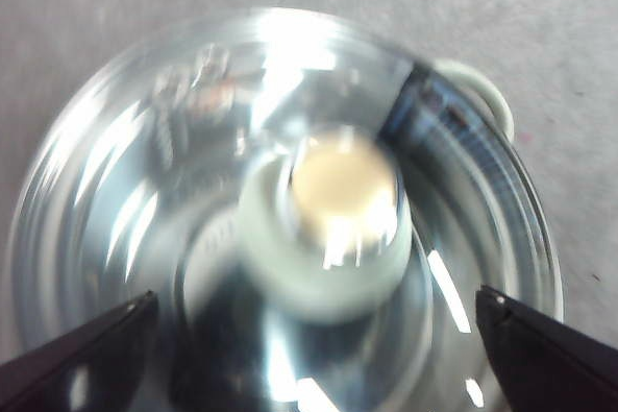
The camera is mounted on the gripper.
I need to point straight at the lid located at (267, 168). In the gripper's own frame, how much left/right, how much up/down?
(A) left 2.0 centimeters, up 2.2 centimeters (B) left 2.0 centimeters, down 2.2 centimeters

A

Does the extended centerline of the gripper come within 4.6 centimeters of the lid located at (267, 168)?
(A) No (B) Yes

B

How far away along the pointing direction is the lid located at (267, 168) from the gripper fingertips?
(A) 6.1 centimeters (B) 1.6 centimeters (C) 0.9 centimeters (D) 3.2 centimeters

A

